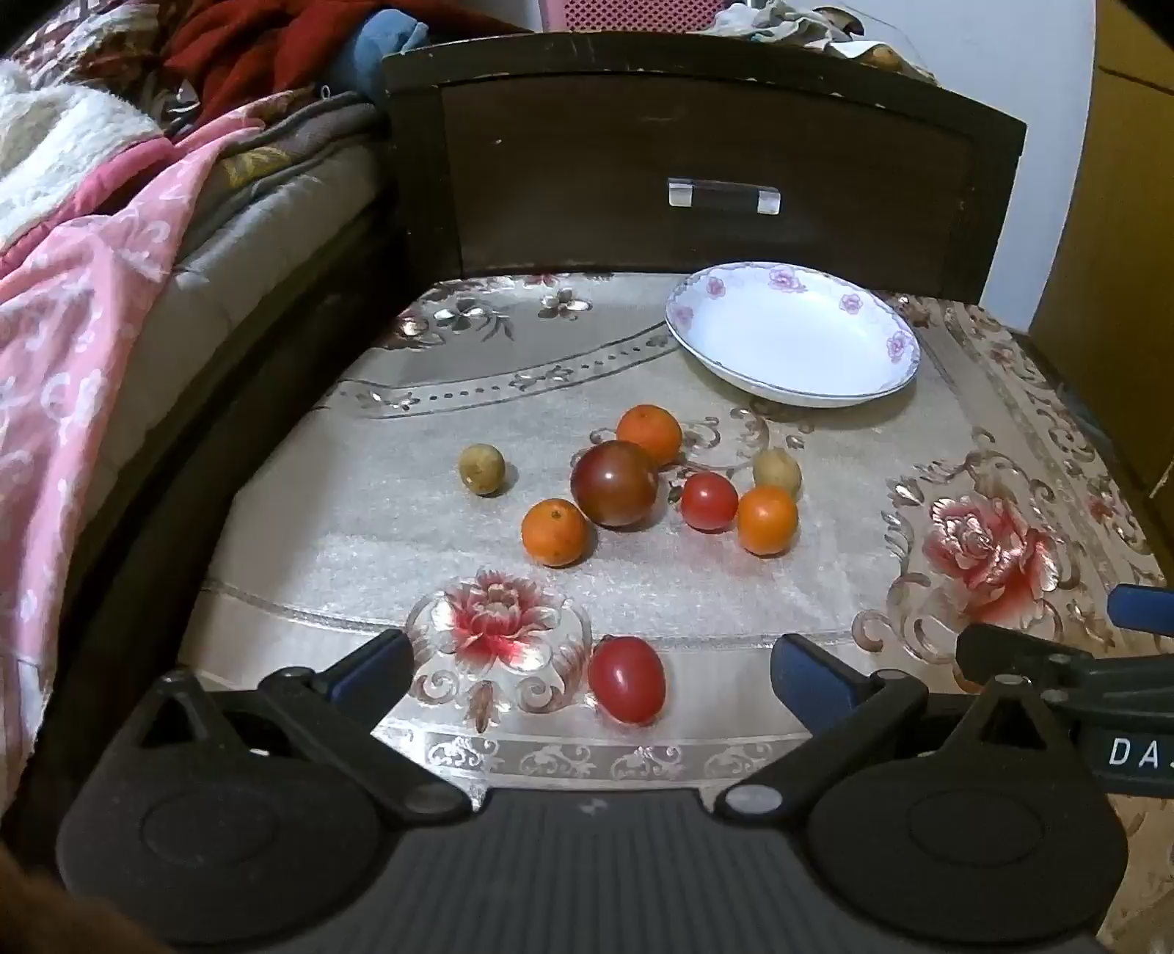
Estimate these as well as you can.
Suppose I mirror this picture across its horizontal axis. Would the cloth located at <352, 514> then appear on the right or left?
left
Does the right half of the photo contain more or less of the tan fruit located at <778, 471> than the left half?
more
